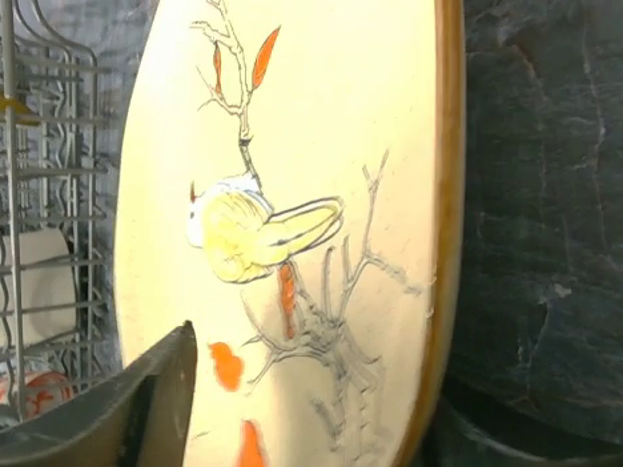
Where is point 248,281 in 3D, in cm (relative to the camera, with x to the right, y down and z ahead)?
(-2.0, 1.5, 16.4)

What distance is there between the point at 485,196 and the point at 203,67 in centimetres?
12.1

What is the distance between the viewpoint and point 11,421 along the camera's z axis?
1.003 ft

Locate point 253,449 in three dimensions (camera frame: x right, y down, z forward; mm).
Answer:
(-17, 63, 147)

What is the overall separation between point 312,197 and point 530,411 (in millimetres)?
73

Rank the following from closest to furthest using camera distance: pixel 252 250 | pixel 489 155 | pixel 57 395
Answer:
pixel 489 155 → pixel 252 250 → pixel 57 395

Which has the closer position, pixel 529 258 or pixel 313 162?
pixel 529 258

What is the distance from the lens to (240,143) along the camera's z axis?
176 millimetres

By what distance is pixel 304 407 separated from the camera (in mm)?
132

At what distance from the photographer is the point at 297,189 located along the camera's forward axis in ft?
0.473

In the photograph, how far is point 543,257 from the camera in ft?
0.375

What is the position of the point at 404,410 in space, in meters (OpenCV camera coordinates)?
(0.018, 0.034, 0.099)

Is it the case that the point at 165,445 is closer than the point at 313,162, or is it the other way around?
the point at 165,445

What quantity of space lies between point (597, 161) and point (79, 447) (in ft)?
0.343

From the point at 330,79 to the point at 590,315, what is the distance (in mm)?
81

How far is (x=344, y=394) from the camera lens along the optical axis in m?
0.118

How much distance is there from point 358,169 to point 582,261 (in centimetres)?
5.0

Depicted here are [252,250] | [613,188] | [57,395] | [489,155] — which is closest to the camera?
[613,188]

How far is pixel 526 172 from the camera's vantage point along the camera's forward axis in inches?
4.59

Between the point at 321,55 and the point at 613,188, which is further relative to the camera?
the point at 321,55

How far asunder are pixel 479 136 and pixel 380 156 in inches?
1.13

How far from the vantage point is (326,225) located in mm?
130

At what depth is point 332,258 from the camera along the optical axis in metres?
0.127
